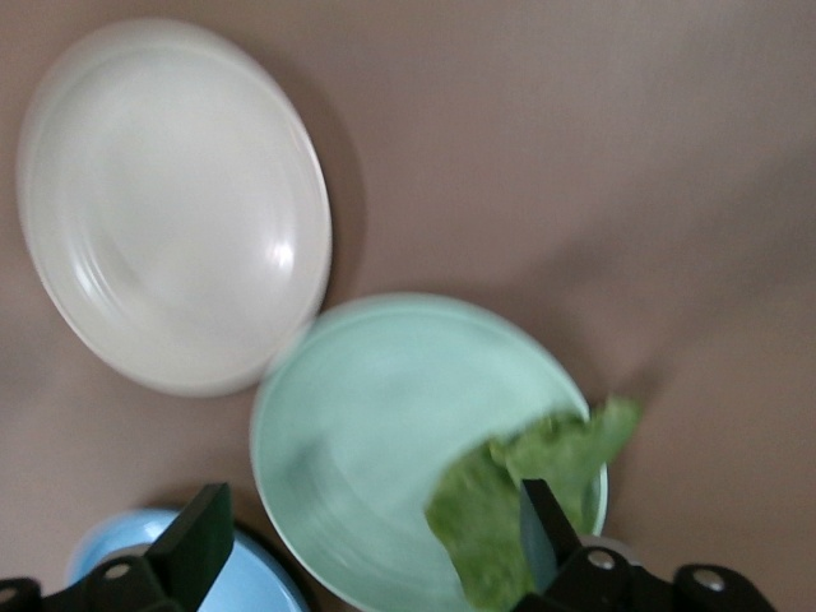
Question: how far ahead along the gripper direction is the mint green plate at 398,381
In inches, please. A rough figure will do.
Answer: around 5 in

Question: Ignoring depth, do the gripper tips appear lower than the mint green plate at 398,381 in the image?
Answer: yes

